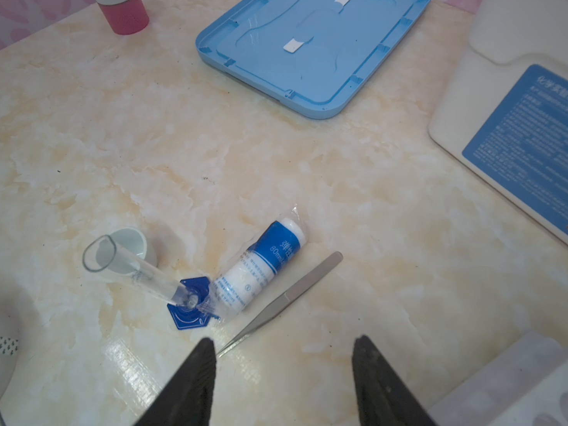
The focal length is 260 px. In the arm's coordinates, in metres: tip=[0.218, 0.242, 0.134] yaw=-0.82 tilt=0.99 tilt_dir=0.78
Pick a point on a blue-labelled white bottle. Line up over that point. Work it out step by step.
Blue-labelled white bottle: pixel (261, 264)
Where the gripper would land: (287, 357)
Gap right in the picture ~ -0.018 m
Gap up in the picture ~ 0.061 m
Picture right, in the arm's axes = (cos(yaw), sin(yaw)) = (cos(-0.82), sin(-0.82)) = (0.682, -0.731)
Picture up, in the arm's axes = (-sin(yaw), cos(yaw)) = (0.731, 0.682)
Move = gap right * picture right + gap up * picture up = -0.018 * (0.682, -0.731) + 0.061 * (0.731, 0.682) = (0.032, 0.055) m
Goal = tip + move = (0.218, 0.242) + (0.032, 0.055) = (0.250, 0.297) m
Length of the move = sqrt(0.032**2 + 0.055**2) = 0.064 m
Lined up to begin with (within 0.02 m)? 0.064 >= 0.02, so no
